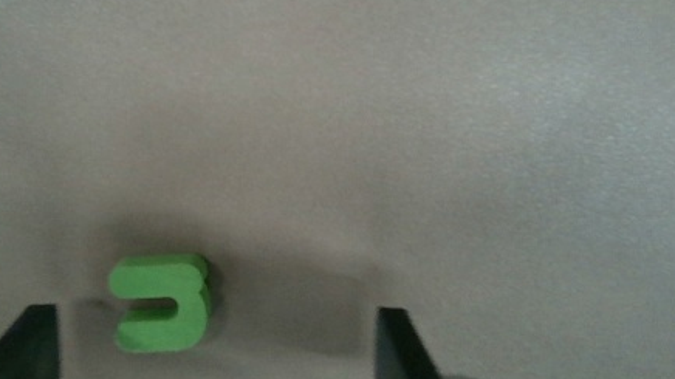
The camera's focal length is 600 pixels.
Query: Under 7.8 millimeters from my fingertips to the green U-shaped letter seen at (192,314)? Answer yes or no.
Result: no
